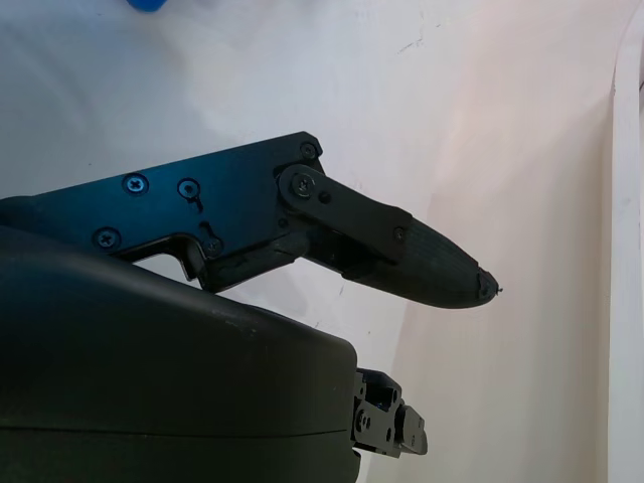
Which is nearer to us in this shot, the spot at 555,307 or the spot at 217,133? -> the spot at 217,133
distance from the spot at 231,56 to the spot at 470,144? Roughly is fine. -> 833mm
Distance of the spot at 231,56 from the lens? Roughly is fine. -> 276mm
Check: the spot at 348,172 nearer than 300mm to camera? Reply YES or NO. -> NO
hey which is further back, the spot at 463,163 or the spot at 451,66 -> the spot at 463,163
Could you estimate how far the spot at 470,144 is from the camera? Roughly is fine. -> 986mm
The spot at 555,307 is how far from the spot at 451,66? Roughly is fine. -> 494mm
